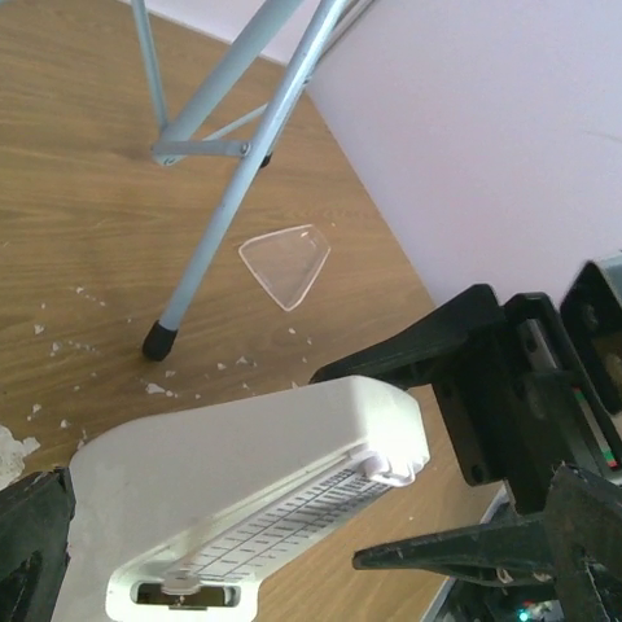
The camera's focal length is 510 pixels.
Prompt: Rotate this image 180 degrees: would the stand leg at pixel 158,342 then appear higher than the white metronome at pixel 202,499?
A. yes
B. no
Response: B

Prompt: Would swinging the camera right bring the stand leg at pixel 158,342 closer to the middle of the image?
A. no
B. yes
Response: A

Prompt: To push the stand leg at pixel 158,342 away from the gripper, which side of it should your hand go on, right or left, as seen from the camera?
A. right
B. left
Response: A

